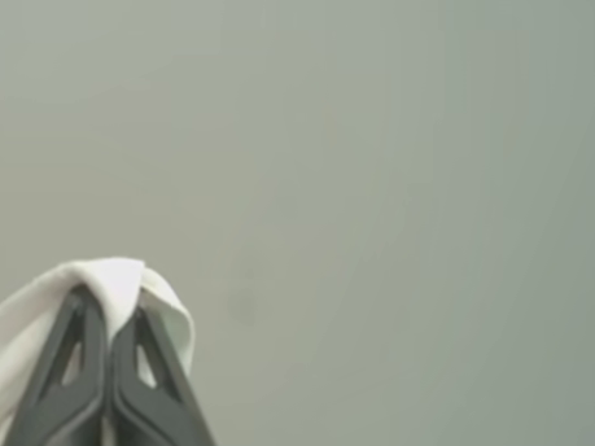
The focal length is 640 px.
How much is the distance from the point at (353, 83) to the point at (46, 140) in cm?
18.5 centimeters.

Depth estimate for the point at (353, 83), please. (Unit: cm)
39.4 centimeters.

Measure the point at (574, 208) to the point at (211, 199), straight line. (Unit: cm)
20.0 centimeters.

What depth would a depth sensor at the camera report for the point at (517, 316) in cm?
42.6 centimeters.

